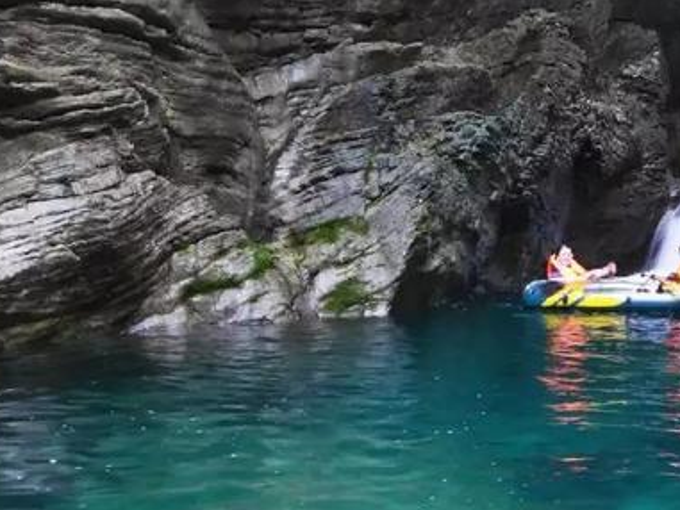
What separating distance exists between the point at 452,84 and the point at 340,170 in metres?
3.21

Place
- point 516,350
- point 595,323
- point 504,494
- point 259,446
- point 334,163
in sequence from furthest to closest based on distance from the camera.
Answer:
point 334,163 → point 595,323 → point 516,350 → point 259,446 → point 504,494

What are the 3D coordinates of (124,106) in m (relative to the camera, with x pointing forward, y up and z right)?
(14.69, 1.98, -2.83)

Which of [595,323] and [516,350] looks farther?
[595,323]

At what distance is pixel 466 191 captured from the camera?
20.2 meters

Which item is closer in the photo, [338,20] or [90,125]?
[90,125]

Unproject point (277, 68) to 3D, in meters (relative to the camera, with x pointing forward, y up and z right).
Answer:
(19.17, 3.33, -1.06)

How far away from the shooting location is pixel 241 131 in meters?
18.0

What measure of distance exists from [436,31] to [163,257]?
811 cm

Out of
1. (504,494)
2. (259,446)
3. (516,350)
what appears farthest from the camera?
(516,350)

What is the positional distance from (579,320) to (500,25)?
7604 millimetres

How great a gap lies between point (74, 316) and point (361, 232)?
20.9 ft

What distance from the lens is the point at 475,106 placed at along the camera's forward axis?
21.2 metres

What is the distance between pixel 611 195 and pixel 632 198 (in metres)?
0.65

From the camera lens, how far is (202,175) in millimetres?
17120

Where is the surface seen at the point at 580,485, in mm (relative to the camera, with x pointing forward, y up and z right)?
(6001, -1379, 1428)

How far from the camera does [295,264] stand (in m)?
17.7

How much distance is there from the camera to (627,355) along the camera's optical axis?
39.1 feet

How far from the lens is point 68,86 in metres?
14.1

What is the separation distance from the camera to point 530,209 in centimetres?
2334

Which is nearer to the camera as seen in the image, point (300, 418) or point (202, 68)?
point (300, 418)

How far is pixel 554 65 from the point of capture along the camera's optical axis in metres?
22.6

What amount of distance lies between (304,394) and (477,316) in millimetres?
9130
